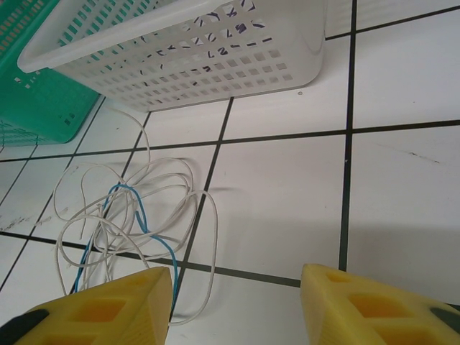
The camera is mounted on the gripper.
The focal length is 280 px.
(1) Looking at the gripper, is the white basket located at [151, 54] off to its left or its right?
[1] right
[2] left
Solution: [2]
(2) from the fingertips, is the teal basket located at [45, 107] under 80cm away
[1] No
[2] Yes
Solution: [2]
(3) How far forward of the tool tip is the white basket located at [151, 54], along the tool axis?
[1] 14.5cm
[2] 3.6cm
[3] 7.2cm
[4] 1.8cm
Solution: [1]
